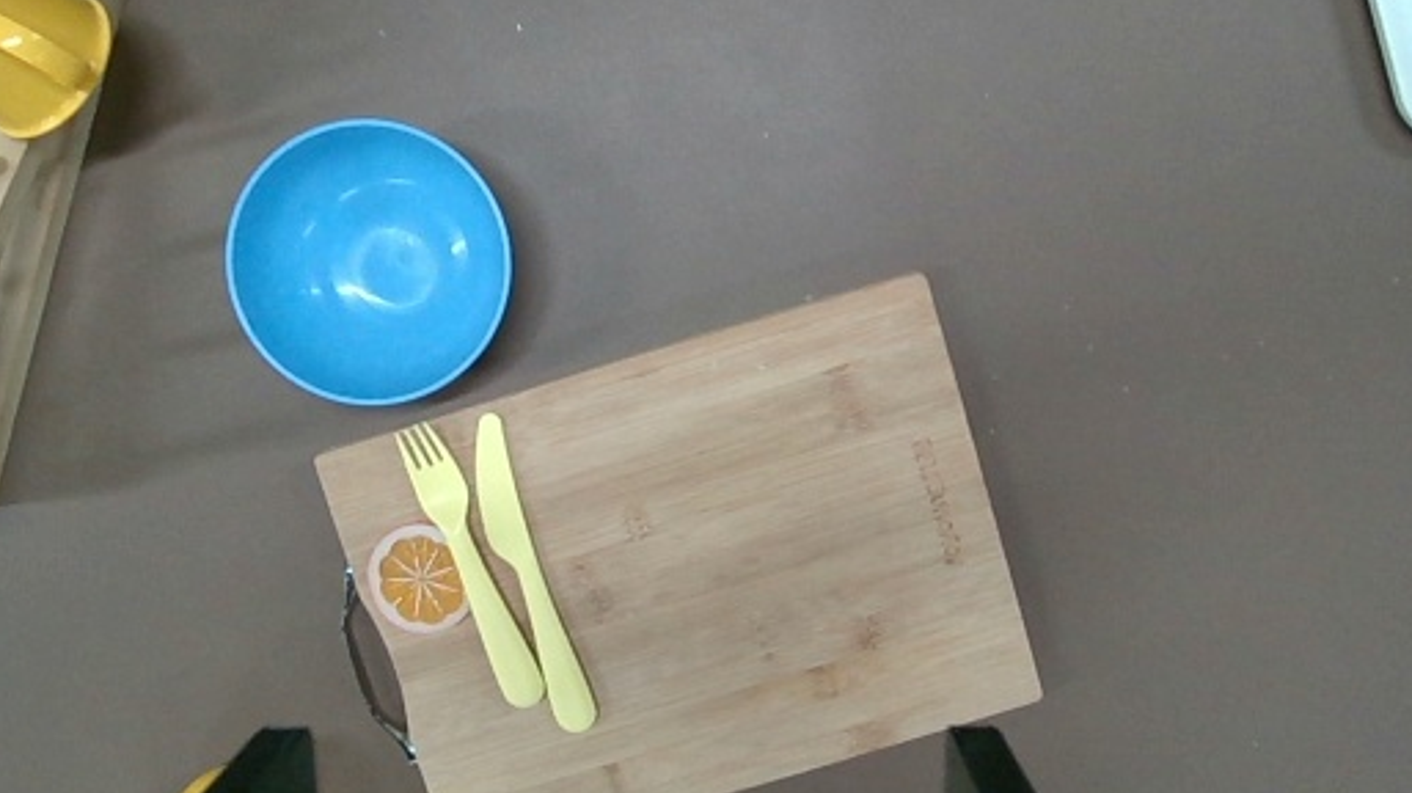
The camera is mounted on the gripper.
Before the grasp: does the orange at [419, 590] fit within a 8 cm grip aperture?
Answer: Yep
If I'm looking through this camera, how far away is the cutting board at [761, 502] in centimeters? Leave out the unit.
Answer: 55
